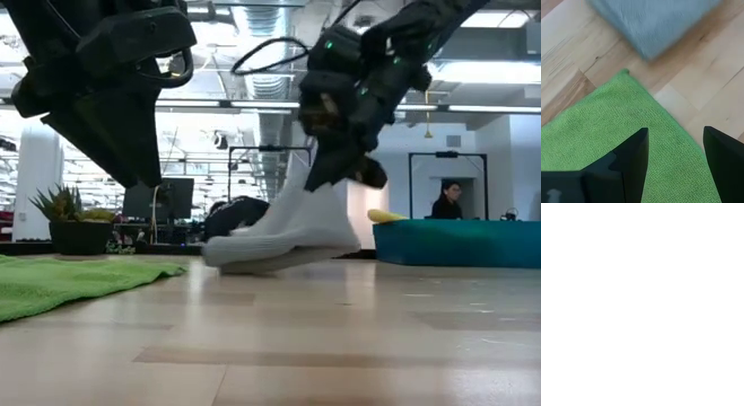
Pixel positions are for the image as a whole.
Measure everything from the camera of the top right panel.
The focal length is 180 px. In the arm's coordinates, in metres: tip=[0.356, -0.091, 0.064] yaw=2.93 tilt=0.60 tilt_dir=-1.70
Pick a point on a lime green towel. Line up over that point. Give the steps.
Lime green towel: pixel (601, 130)
Going straight down, the gripper lands at: (673, 141)
Offset right in the image ≈ -0.073 m
Offset up in the image ≈ 0.011 m
Image right, in the arm's axes = (cos(yaw), sin(yaw)) = (cos(2.93), sin(2.93)) = (-0.978, 0.210)
Image up, in the arm's axes = (-sin(yaw), cos(yaw)) = (-0.210, -0.978)
Move = offset right × image right + offset up × image up = -0.073 × (-0.978, 0.210) + 0.011 × (-0.210, -0.978) = (0.069, -0.026) m
Target = tip + move = (0.356, -0.091) + (0.069, -0.026) = (0.425, -0.117) m
Distance to move = √(0.069² + (-0.026)²) = 0.074 m
Lined up before the move (within 0.02 m)? 0.074 ≥ 0.02, so no
